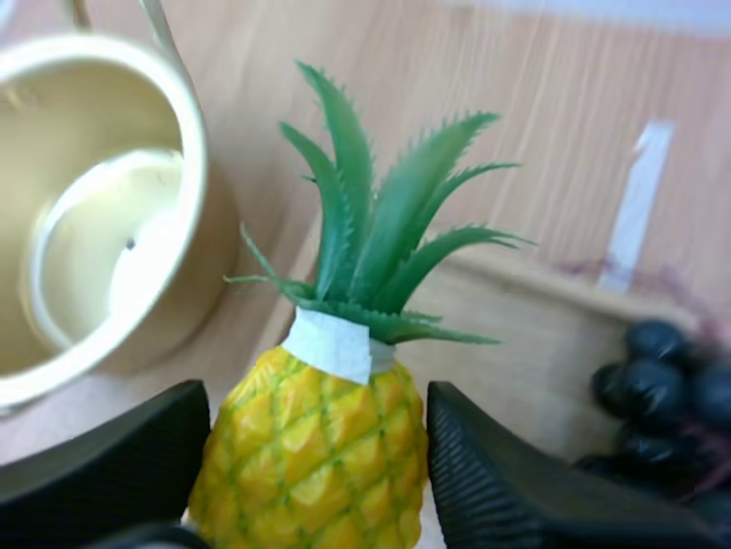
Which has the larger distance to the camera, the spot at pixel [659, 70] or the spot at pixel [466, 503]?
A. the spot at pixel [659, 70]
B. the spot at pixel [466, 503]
A
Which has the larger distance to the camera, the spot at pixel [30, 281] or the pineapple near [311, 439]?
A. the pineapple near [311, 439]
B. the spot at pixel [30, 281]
B
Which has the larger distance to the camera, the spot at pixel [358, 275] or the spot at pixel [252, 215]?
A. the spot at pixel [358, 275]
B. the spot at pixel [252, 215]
B
